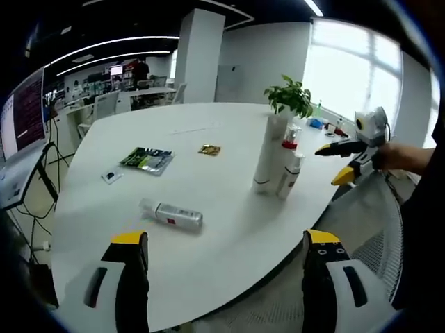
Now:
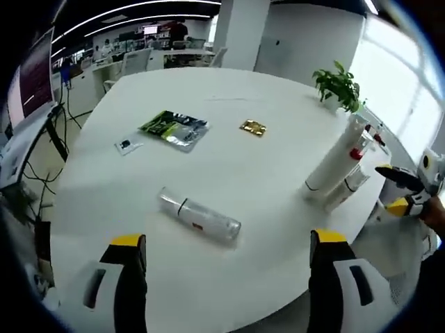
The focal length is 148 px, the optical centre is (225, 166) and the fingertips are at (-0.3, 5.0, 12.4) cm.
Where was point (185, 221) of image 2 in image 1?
[162, 220]
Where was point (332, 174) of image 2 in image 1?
[272, 165]
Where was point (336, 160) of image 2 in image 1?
[270, 153]
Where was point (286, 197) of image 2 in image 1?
[241, 194]
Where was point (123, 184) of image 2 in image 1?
[112, 203]
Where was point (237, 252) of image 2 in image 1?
[205, 237]
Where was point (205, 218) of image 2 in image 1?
[175, 213]
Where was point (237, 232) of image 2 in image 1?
[201, 220]
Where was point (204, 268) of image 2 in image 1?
[180, 252]
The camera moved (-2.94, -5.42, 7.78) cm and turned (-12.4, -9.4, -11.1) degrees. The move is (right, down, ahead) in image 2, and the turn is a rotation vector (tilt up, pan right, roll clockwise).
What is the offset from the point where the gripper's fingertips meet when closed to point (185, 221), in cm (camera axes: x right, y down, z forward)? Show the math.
Same point in image 1: (162, 220)
Lens distortion: noticeable, but triangulation still works here
Corrected for the turn = (162, 220) rotated by (12.4, 9.4, 11.1) degrees = (186, 175)
Shift in y = 175 - 221 = -46 px
Pixels from centre = 175 - 166 = 9 px
Depth = (focal length * move down - pixels from centre * move ahead) / shift = (148 * (-5.42) - 9 * 7.78) / (-46) = (-802.16 - 70.02) / (-46) = -872.18 / (-46) = 19.0 cm
Right of the camera: about -5.5 cm
Down from the camera: about 7.7 cm
Offset = (right, down, depth) - fingertips = (-5.5, 7.7, 19.0) - (-0.3, 5.0, 12.4) = (-5.2, 2.7, 6.6) cm
Would the fingertips close on that exact spot? no
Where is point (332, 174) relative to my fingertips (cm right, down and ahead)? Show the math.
Same point in image 1: (272, 165)
Lens distortion: noticeable, but triangulation still works here
Corrected for the turn = (272, 165) rotated by (12.4, 9.4, 11.1) degrees = (304, 144)
Shift in y = 144 - 174 = -30 px
Pixels from centre = 144 - 166 = -22 px
Depth = (focal length * move down - pixels from centre * move ahead) / shift = (148 * (-5.42) - (-22) * 7.78) / (-30) = (-802.16 - (-171.16)) / (-30) = -631 / (-30) = 21.0 cm
Right of the camera: about 18.9 cm
Down from the camera: about 1.4 cm
Offset = (right, down, depth) - fingertips = (18.9, 1.4, 21.0) - (-0.3, 5.0, 12.4) = (19.2, -3.6, 8.6) cm
Would the fingertips close on that exact spot? no
